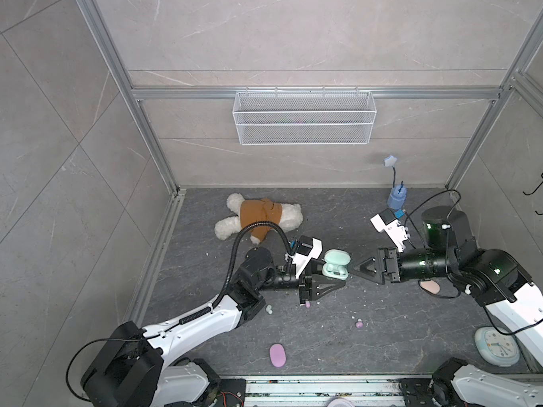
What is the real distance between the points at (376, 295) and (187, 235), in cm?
70.2
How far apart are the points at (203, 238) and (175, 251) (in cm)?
10.5
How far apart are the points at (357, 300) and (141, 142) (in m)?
0.93
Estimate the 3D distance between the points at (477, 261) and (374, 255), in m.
0.16
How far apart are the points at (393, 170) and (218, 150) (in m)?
0.66
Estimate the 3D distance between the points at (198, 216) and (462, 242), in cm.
93.9
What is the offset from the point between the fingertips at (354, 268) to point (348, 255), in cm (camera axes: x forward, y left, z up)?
3.5, 0.8, 2.4
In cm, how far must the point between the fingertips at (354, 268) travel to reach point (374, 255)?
9.2
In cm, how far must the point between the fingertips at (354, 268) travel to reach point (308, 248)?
11.3
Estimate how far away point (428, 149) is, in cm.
112.6
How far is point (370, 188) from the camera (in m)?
1.23
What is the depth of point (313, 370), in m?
0.79
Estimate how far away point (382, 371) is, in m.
0.79
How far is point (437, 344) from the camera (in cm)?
83.6
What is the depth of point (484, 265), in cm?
44.9
